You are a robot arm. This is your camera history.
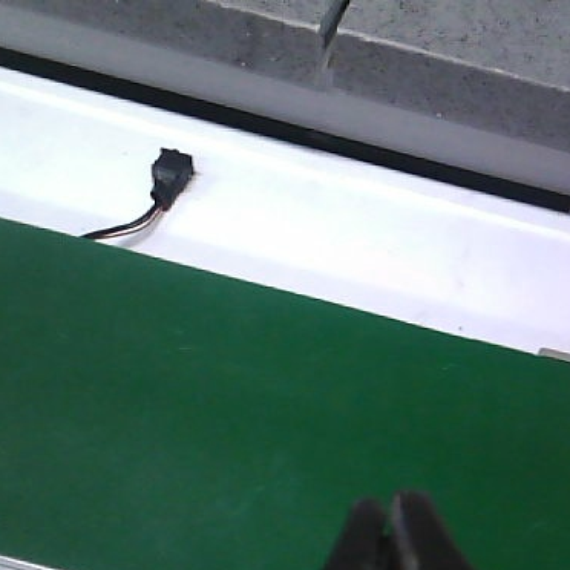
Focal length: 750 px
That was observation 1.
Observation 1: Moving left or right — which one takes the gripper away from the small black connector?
Right
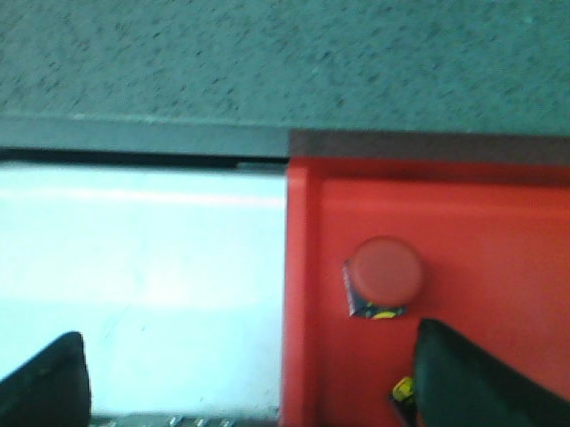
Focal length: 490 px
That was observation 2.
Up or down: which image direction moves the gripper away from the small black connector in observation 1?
Down
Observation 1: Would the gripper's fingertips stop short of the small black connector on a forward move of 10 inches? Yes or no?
Yes
